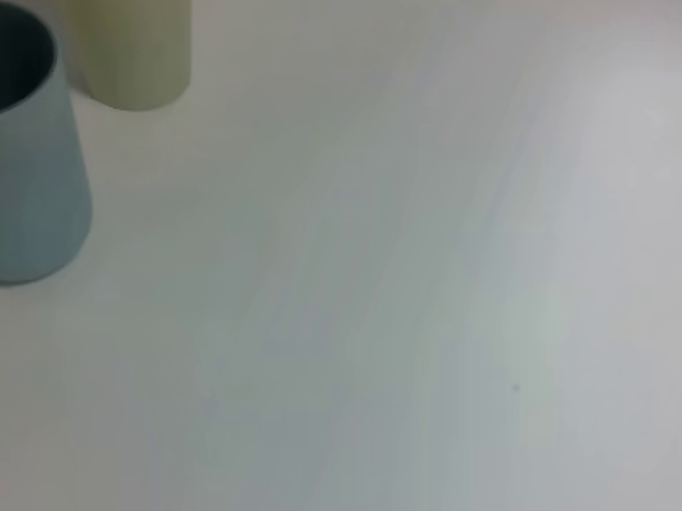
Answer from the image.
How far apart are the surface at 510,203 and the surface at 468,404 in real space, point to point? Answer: 113 mm
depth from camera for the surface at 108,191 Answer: 466 mm
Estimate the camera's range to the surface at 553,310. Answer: 433 mm
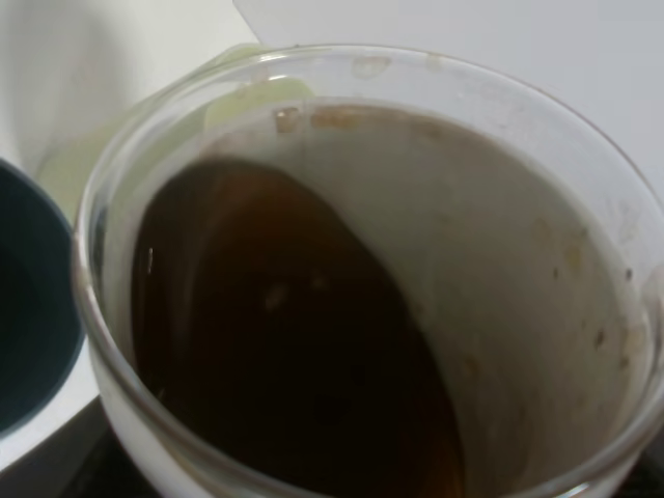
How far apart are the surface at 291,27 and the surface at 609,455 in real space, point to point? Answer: 344 mm
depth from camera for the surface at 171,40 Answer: 317 mm
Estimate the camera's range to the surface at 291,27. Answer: 392 mm
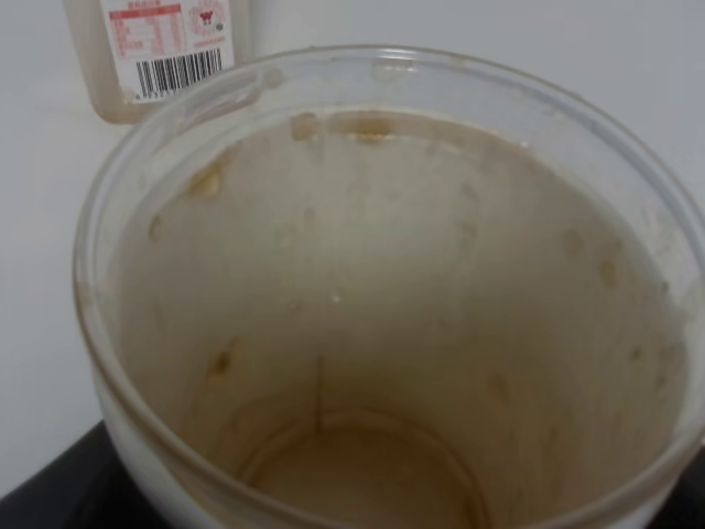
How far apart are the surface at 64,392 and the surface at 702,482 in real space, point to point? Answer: 138 mm
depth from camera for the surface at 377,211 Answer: 146 mm
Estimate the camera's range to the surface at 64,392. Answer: 163 mm
